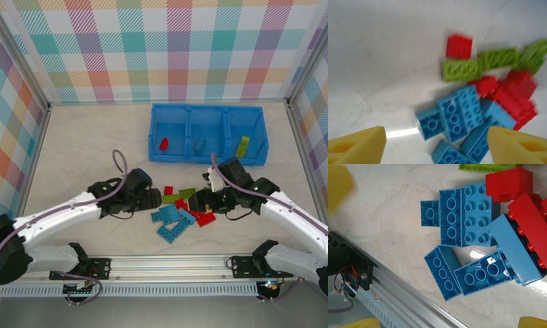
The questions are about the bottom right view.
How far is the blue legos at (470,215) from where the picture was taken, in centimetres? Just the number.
21.1
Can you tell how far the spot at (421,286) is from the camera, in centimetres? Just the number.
31.2
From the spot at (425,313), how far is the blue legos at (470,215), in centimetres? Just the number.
18.0
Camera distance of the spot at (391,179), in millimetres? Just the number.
326
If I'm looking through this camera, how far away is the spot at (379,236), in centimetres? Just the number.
37.5
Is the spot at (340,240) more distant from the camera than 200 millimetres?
Yes
